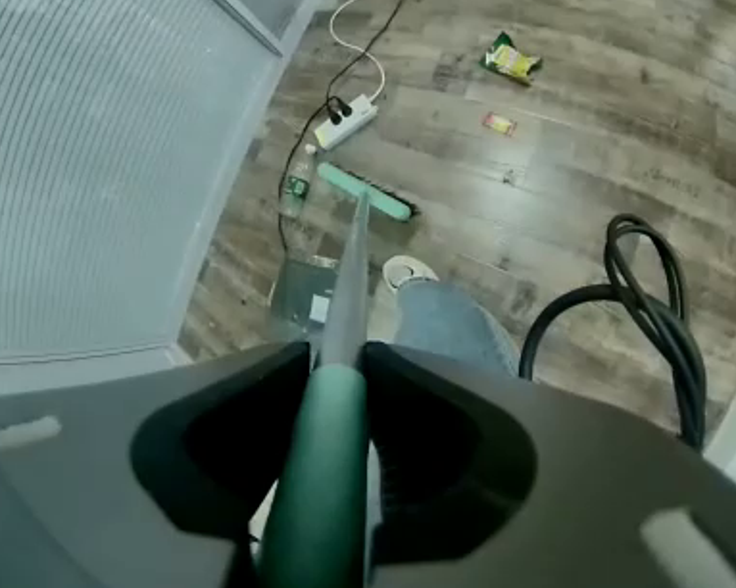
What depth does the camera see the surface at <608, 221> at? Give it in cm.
56.0 cm

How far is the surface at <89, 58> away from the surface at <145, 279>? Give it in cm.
72.0 cm

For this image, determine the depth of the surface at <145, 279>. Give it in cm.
86.2 cm

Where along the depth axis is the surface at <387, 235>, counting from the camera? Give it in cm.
75.2 cm

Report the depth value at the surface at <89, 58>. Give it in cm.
34.9 cm

